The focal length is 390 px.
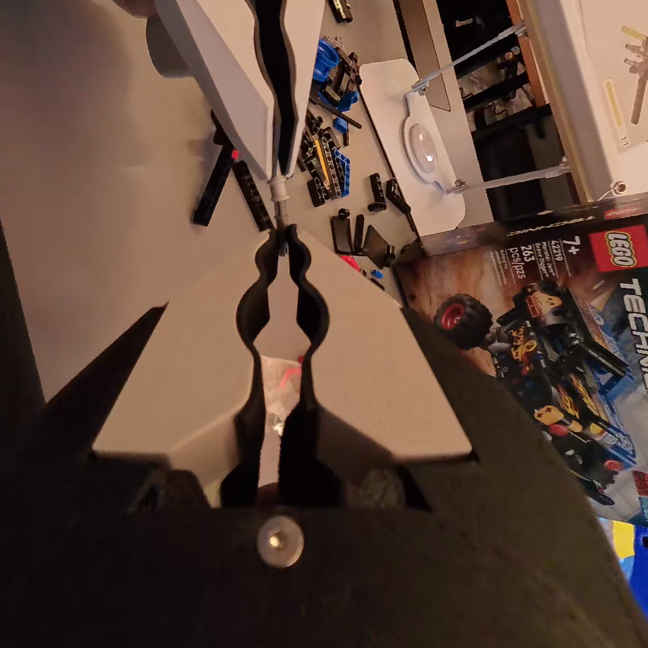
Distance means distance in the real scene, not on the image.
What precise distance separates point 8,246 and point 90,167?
5.7 centimetres

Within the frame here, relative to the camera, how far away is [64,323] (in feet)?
0.568

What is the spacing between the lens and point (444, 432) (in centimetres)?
7.3

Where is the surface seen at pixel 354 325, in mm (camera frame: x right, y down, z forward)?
(7, 0, 92)

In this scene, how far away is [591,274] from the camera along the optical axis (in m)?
0.307

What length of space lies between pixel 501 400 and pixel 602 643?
35 mm

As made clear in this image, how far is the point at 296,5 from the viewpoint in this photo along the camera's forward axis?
116 mm

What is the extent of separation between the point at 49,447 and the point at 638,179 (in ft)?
1.586

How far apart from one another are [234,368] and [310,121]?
0.295 metres

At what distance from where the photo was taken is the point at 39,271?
0.543ft

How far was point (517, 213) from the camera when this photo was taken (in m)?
1.377

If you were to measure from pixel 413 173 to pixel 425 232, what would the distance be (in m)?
0.073

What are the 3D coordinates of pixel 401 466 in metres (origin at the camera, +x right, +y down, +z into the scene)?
(0.012, 0.022, 0.068)

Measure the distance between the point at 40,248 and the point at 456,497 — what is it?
7.51 inches

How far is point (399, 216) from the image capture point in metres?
0.428

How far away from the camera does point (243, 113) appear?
114 mm

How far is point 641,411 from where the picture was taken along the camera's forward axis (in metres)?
0.335

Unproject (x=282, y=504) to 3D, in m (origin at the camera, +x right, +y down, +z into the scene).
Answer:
(-0.028, 0.110, 0.263)
